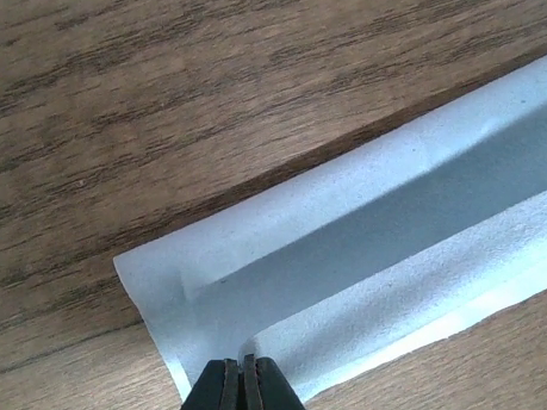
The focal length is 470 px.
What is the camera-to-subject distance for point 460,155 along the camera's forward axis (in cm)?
11.7

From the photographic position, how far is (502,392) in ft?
0.464

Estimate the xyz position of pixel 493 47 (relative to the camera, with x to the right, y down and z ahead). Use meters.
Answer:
(0.052, -0.038, 0.116)

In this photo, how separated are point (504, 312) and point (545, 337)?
0.017 metres

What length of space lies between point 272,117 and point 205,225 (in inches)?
1.14

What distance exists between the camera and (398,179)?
0.376 feet

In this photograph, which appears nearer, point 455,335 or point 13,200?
point 13,200

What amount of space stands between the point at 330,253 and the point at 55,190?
6.5 centimetres

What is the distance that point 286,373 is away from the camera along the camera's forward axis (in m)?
0.118

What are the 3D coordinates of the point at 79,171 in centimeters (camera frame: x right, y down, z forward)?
(-4.2, -0.7, 9.9)

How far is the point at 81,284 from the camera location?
10.4 centimetres

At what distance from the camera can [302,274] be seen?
0.374ft

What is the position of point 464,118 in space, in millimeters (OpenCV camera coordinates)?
(46, -21, 116)

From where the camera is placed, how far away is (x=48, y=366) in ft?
0.349

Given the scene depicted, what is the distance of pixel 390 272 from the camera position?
119mm

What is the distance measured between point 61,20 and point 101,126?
22 mm

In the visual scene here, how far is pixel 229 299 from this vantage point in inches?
4.39

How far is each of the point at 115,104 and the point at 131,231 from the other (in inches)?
1.12

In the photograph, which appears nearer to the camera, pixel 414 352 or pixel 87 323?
pixel 87 323

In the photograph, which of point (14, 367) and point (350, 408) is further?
point (350, 408)

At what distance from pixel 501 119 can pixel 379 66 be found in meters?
0.034
